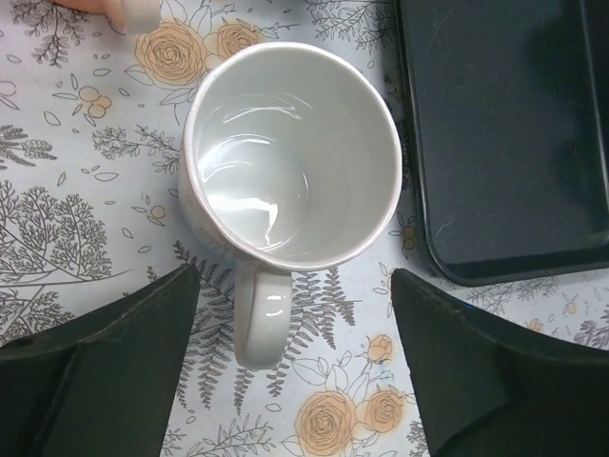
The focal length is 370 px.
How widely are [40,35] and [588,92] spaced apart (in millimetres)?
425

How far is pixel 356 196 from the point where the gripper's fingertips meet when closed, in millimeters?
50

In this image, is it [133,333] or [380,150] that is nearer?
[133,333]

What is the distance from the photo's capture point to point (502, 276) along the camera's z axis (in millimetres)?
254

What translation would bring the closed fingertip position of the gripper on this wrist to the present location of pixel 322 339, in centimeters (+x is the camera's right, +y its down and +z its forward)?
(1.7, 4.8, 8.0)

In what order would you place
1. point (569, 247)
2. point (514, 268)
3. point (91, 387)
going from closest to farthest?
point (91, 387) < point (514, 268) < point (569, 247)

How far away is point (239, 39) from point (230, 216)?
0.372 ft

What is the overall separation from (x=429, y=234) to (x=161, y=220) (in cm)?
16.1

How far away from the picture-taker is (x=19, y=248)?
0.18 metres

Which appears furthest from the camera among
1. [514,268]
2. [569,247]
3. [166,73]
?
[569,247]

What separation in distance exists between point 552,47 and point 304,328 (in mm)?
328

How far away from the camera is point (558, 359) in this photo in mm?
62

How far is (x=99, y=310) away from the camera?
0.320 ft

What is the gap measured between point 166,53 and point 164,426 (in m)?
0.19

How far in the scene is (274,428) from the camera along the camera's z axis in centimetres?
21.4

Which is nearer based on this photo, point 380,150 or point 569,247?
point 380,150

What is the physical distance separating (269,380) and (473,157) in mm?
217

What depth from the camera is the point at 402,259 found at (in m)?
0.25

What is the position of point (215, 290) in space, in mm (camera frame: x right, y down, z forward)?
(-46, 33, 210)

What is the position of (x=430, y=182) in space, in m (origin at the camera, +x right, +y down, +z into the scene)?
(0.095, -0.035, 0.266)

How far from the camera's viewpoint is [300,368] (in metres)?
0.22

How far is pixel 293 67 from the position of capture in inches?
6.01

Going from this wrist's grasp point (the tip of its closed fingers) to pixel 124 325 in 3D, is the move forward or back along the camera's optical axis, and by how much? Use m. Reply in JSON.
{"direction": "back", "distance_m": 0.060}

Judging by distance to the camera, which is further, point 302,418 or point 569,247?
point 569,247

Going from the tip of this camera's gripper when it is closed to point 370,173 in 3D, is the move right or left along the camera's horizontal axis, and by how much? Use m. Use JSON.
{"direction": "right", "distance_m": 0.034}

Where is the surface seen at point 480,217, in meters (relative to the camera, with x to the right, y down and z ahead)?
(0.137, -0.011, 0.279)

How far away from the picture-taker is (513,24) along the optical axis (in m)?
0.31
